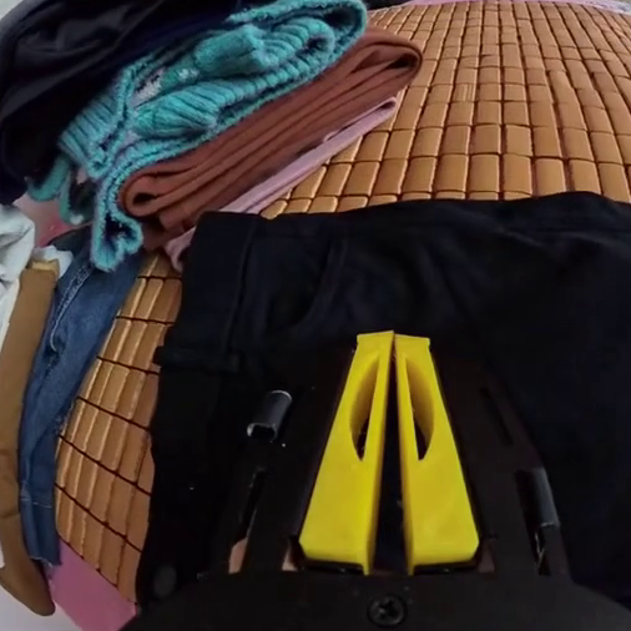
**Question:** What distance is point 597,74 from the camera at?
1: 49.7 cm
2: 90.8 cm
3: 27.2 cm
4: 14.9 cm
**Answer:** 3

**Question:** Please report the distance between the lens and point 130,232.
1: 18.5 cm
2: 27.6 cm
**Answer:** 2

**Question:** How far is point 112,327 from where the picture was taken?
1: 17.1 cm
2: 35.9 cm
**Answer:** 2

**Question:** How much distance separates the camera from point 187,306?
1: 25.7 cm
2: 14.1 cm
**Answer:** 1

**Question:** Estimate the real-world distance between point 187,306 and point 183,74.
1: 16.9 cm
2: 8.8 cm
**Answer:** 1

**Question:** Is point 183,74 less than 10 cm out from the lens?
1: No
2: Yes
**Answer:** 1

**Question:** Find the distance between point 182,388 and the camera.
1: 2.6 cm
2: 11.2 cm
3: 23.3 cm
4: 5.4 cm
**Answer:** 3

**Question:** From the camera, how far is point 332,79?
1: 26.1 cm
2: 51.2 cm
3: 13.3 cm
4: 100.4 cm
**Answer:** 1

